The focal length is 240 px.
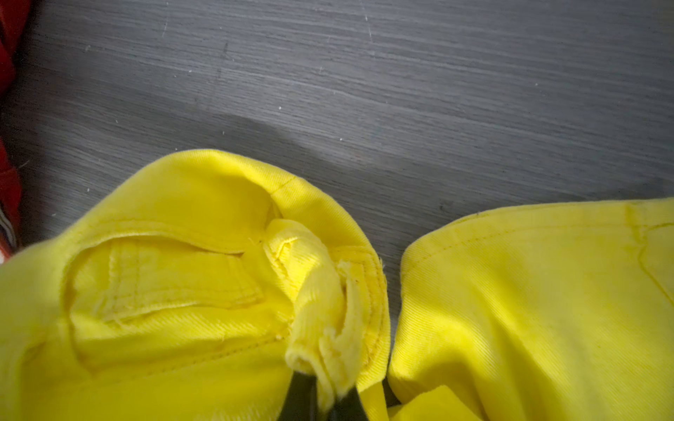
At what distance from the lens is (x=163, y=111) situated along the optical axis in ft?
0.656

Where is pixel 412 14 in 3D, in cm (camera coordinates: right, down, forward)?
(6.2, -13.1, 16.8)

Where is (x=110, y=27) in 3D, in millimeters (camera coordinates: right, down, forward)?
(-198, -159, 217)

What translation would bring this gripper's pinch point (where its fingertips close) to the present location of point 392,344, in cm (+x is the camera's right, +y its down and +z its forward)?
(4.2, 2.8, 5.6)

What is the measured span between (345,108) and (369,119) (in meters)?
0.019

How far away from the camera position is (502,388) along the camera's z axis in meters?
0.123

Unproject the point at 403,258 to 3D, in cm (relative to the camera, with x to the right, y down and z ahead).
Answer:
(4.9, 2.7, 14.8)

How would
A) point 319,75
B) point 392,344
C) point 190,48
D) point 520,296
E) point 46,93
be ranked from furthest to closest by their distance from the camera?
point 46,93
point 190,48
point 319,75
point 392,344
point 520,296

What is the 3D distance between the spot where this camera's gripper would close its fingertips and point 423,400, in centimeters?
7.5

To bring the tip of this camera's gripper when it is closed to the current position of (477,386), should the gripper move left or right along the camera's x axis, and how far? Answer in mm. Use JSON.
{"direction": "right", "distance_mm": 82}

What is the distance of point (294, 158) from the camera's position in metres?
0.176

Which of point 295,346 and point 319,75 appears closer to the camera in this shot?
point 295,346

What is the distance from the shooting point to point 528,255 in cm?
13.4

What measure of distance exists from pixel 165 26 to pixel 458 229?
28.0cm

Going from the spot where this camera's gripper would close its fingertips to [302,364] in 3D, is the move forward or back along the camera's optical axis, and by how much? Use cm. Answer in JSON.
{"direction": "back", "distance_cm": 1.9}

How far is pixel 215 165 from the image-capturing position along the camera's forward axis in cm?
13.5

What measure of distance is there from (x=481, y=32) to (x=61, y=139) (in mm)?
361

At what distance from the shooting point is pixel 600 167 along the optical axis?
14.1cm

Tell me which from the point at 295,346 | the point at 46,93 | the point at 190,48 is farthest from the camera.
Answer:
the point at 46,93

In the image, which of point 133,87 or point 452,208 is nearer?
point 452,208

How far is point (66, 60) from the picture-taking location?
0.224m

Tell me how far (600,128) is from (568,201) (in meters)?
0.045

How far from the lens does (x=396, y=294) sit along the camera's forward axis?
15.8 centimetres

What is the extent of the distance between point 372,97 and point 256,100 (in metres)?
0.090

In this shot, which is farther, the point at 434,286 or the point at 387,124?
the point at 387,124

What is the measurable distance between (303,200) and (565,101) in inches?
6.84

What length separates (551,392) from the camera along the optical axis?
0.389 feet
